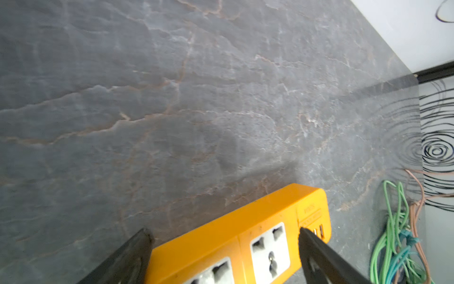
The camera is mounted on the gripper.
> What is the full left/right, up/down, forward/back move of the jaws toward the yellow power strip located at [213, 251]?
left: 0.6cm, then down: 0.5cm, then back: 0.5cm
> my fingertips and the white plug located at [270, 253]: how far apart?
4.7cm
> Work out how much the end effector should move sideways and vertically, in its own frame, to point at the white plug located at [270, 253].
right: 3.4cm, then down: 3.2cm
